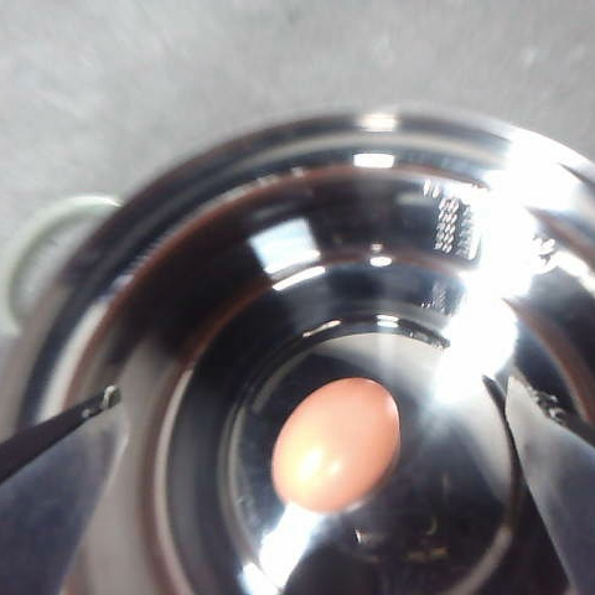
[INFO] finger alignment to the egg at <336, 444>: 0.6 centimeters right, 5.4 centimeters down
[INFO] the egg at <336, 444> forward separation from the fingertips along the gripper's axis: 5.8 centimeters
